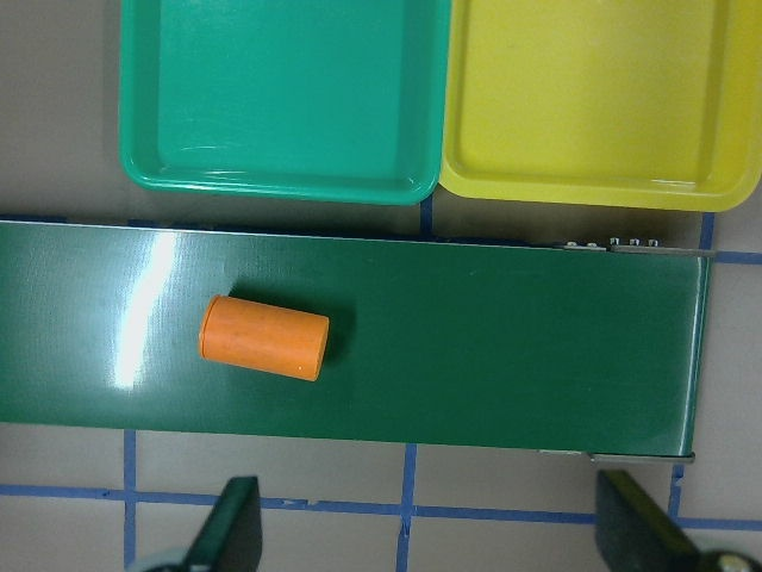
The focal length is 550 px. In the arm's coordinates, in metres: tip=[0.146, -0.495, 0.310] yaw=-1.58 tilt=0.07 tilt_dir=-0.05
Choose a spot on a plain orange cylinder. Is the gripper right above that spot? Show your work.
Plain orange cylinder: at (247, 334)
Where the gripper would land: (400, 350)
Offset right in the image ≈ -0.104 m
Offset up in the image ≈ 0.019 m
Image right, in the arm's axes = (cos(yaw), sin(yaw)) = (cos(-1.58), sin(-1.58)) = (-0.009, -1.000)
Image up, in the arm's axes = (-sin(yaw), cos(yaw)) = (1.000, -0.009)
Move = offset right × image right + offset up × image up = -0.104 × (-0.009, -1.000) + 0.019 × (1.000, -0.009) = (0.020, 0.104) m
New position = tip + move = (0.146, -0.495) + (0.020, 0.104) = (0.166, -0.391) m
Distance to move = √(0.020² + 0.104²) = 0.106 m
Lined up (within 0.02 m)? 0.106 ≥ 0.02, so no
